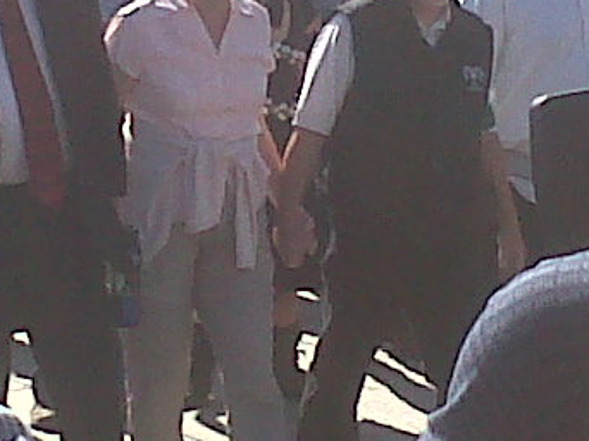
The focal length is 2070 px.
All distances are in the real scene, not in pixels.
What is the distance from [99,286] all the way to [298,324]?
2.84 meters

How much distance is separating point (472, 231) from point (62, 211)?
1.25 metres

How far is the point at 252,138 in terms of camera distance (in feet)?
18.8

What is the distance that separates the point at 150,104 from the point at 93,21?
1.65 ft

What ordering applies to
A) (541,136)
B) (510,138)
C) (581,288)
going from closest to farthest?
(581,288) < (541,136) < (510,138)

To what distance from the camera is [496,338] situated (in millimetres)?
1839

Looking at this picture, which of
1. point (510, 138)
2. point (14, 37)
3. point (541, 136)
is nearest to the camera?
point (541, 136)

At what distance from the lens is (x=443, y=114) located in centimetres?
570

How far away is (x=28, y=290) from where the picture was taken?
5126 millimetres

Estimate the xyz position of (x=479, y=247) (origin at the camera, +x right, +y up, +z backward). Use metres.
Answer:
(0.52, -0.07, -5.77)

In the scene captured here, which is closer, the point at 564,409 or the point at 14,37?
the point at 564,409

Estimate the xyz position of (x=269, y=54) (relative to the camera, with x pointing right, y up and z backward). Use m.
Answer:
(-0.07, 0.46, -5.72)

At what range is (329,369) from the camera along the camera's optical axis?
5.84 metres

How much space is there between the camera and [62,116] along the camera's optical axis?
16.8 ft

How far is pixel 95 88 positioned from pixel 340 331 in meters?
1.12

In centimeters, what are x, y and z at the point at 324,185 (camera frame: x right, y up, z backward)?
(8, 10, -583)

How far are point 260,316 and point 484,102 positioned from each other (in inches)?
34.4

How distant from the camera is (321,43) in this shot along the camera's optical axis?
5703 millimetres

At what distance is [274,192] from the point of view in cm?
589

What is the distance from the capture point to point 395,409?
7.58 meters

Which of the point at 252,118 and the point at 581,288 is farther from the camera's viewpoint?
the point at 252,118

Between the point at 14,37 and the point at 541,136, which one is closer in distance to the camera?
the point at 541,136

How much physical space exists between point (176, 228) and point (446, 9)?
3.23 feet
